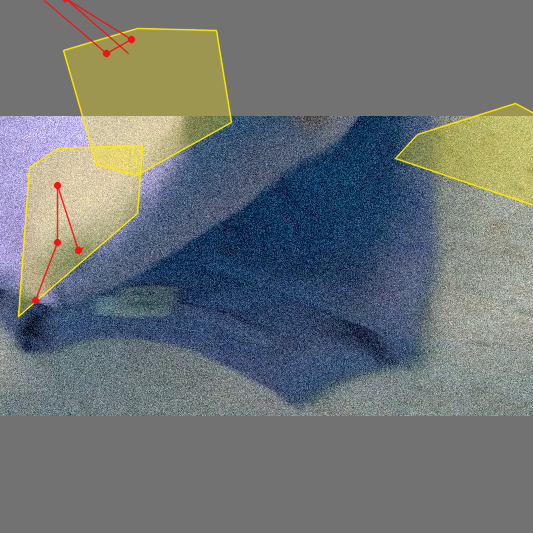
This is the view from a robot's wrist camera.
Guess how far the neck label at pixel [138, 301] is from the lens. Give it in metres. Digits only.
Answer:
0.24
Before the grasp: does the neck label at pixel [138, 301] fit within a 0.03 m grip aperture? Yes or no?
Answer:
Yes
